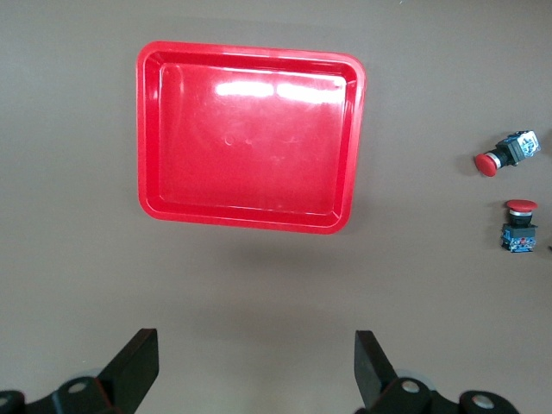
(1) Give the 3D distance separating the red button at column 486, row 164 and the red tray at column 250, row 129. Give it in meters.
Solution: 0.35 m
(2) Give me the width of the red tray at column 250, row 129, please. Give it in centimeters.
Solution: 33 cm
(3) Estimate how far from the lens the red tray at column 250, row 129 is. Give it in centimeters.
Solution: 52 cm
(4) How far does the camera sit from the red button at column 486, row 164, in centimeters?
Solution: 49 cm
